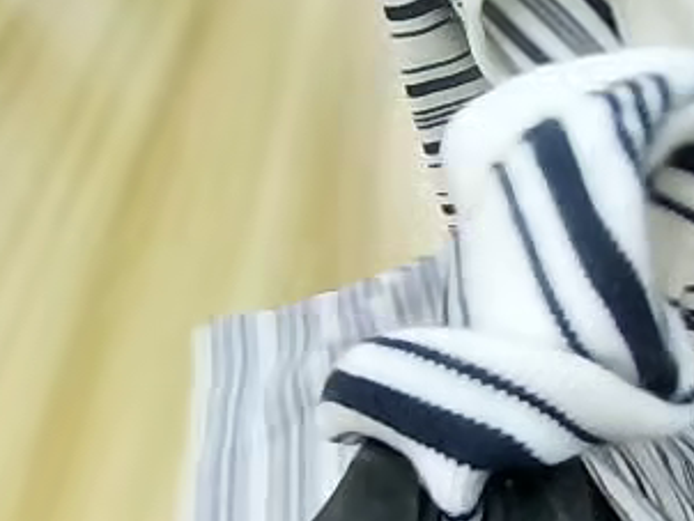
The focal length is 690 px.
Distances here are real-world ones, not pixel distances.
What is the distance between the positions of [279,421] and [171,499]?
5.9 centimetres

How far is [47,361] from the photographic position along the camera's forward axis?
1.462 feet

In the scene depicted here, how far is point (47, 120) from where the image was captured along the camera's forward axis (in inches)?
27.35

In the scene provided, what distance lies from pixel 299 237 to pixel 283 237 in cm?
1.2

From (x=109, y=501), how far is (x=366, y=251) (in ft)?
0.559

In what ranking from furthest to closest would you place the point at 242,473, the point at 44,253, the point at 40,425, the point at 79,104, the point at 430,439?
the point at 79,104, the point at 44,253, the point at 40,425, the point at 242,473, the point at 430,439

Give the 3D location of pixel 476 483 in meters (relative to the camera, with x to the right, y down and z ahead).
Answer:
(0.012, 0.022, 0.065)

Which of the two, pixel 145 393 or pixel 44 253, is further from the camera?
pixel 44 253

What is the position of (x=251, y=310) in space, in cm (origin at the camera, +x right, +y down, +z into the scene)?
(-4.8, 2.7, 38.0)

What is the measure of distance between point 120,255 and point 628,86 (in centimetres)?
43.8

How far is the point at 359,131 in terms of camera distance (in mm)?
442

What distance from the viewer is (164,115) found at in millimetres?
587

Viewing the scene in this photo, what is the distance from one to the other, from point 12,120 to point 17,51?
170mm

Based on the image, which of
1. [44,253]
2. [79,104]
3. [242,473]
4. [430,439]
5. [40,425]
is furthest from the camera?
[79,104]

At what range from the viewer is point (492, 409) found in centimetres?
6.6

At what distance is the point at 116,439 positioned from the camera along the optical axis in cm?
36.7

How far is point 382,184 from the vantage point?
0.395 metres

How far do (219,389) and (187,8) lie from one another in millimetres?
462

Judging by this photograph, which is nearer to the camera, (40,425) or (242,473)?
(242,473)

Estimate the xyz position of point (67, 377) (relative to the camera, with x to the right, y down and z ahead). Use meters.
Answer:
(-0.153, 0.068, 0.424)

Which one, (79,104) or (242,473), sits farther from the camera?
(79,104)

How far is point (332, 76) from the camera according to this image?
0.503m

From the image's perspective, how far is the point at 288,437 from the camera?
1.006 feet
